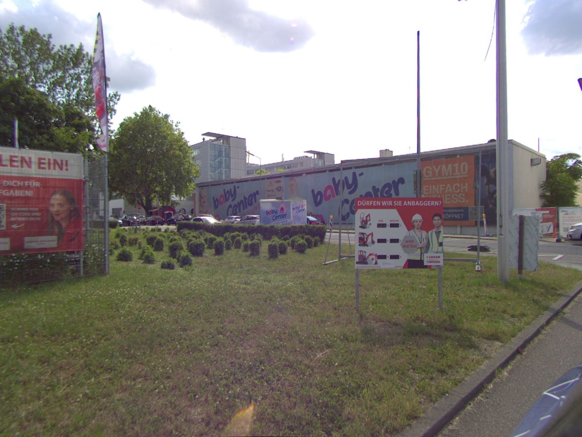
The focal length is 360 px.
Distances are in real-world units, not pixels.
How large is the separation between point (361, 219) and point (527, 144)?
33926mm

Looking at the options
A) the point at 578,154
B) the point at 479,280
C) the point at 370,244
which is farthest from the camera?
the point at 578,154

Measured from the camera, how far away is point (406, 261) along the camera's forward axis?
5430 mm

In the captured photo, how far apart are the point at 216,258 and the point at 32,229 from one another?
576cm

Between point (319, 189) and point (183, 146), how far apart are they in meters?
37.1

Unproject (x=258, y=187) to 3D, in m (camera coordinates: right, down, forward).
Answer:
(-4.83, -4.45, 53.05)

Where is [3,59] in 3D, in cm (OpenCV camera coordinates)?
(-131, -70, 155)

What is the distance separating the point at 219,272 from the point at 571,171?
39.1 m

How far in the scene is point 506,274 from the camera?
837 cm

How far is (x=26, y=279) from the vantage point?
5.87 metres

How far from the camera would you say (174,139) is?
65.0 m

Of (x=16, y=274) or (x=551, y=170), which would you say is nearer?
(x=16, y=274)

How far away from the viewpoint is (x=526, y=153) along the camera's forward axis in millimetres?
32617

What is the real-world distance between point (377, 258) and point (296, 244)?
8462 mm

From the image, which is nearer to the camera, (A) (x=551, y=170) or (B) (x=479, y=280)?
(B) (x=479, y=280)

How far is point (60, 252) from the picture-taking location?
6318 mm

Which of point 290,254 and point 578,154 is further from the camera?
point 578,154

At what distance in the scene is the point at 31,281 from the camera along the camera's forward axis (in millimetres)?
5927

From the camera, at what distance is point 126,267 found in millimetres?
7414

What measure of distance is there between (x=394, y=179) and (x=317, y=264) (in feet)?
98.0

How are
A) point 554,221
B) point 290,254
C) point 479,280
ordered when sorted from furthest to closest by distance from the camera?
point 554,221
point 290,254
point 479,280

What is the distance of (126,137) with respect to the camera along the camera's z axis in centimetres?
6126

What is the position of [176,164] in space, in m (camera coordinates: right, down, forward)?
(-22.28, -10.11, 68.66)
